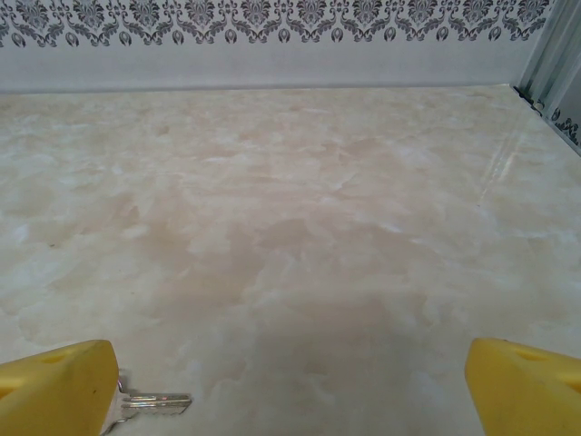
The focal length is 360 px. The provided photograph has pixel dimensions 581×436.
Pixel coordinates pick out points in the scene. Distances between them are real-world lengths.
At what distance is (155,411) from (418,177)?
0.240 meters

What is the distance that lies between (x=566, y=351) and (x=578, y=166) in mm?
188

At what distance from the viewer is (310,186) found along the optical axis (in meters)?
0.279

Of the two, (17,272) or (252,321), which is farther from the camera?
(17,272)

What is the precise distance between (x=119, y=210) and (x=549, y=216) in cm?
31.3

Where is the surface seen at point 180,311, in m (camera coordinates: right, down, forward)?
(-0.063, 0.051, 0.202)

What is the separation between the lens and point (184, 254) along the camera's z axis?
23.1cm

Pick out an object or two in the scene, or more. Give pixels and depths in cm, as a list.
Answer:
- key (155,400): 16.8 cm

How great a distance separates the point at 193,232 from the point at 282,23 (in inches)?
10.86

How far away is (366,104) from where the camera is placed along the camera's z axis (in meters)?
0.372

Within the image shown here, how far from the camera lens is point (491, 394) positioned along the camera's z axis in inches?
3.31

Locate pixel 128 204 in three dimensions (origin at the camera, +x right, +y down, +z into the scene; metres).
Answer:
(-0.121, -0.013, 0.265)

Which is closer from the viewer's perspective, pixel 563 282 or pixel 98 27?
pixel 563 282

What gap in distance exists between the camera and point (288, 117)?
355 mm

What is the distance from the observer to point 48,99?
1.270 feet

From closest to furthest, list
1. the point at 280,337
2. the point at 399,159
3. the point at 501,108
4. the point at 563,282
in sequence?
the point at 280,337 → the point at 563,282 → the point at 399,159 → the point at 501,108

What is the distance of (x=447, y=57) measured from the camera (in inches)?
16.53

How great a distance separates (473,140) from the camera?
325 millimetres
